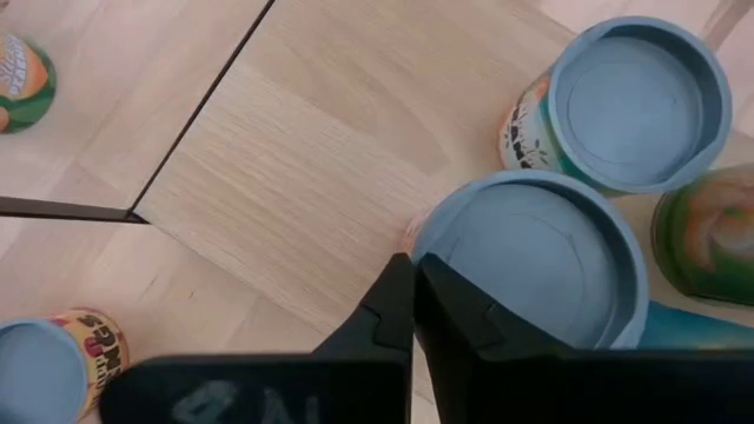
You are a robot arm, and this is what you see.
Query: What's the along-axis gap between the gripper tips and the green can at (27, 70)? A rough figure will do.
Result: Close to 13 cm.
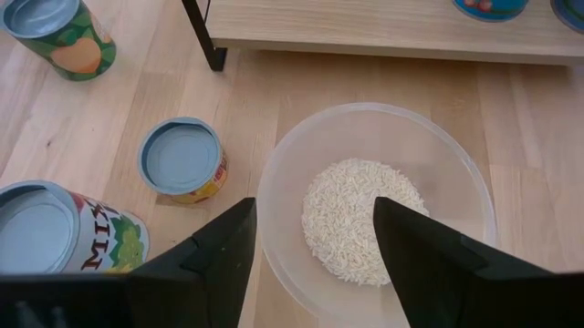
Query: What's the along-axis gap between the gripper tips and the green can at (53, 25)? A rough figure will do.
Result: Close to 17 cm.
